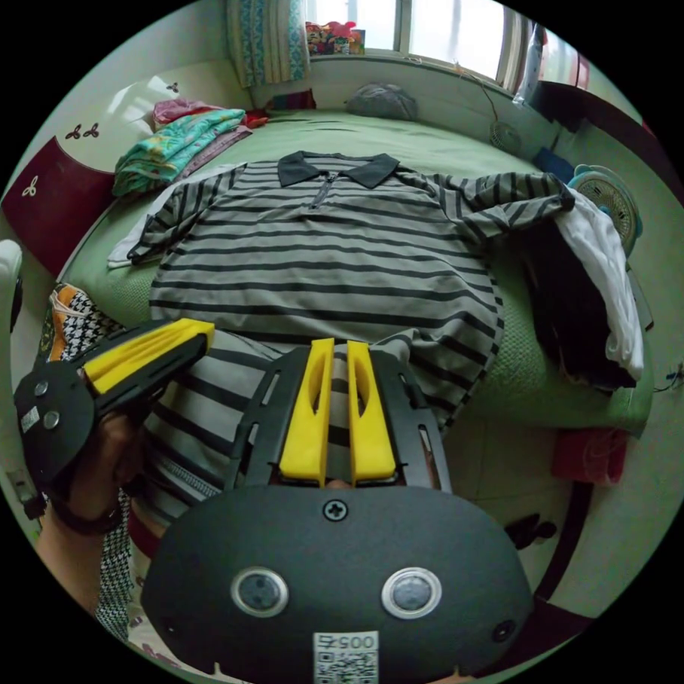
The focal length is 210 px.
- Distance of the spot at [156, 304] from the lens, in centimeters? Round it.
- about 28 cm
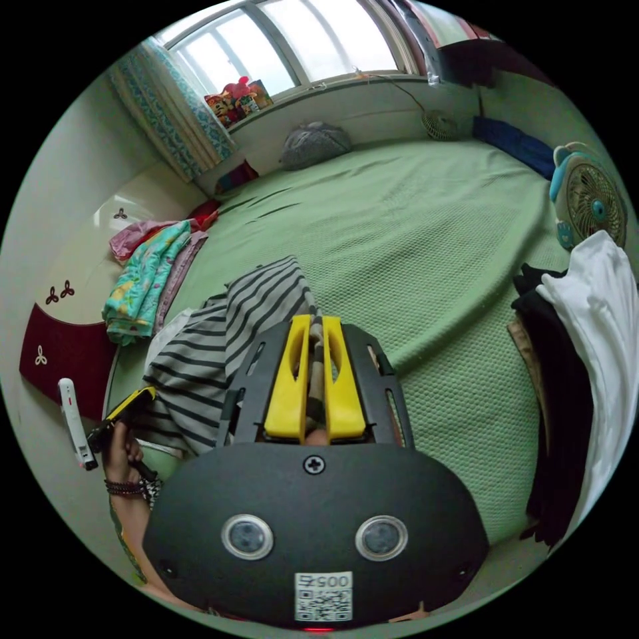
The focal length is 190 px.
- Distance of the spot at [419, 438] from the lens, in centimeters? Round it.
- about 18 cm
